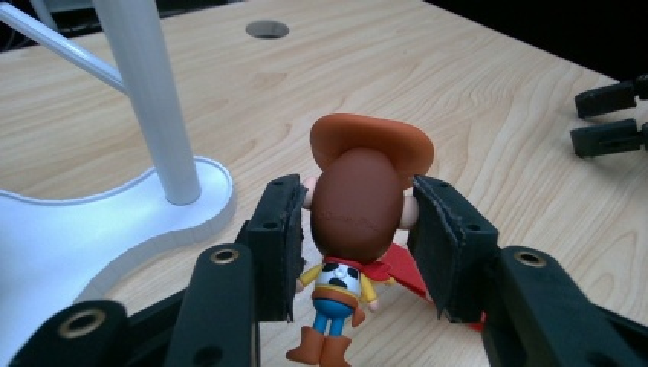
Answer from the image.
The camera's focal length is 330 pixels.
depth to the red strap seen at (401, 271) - 0.18 m
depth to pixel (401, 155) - 0.10 m
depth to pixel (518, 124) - 0.30 m
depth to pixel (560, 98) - 0.34 m
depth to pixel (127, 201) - 0.19 m
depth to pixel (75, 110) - 0.26 m
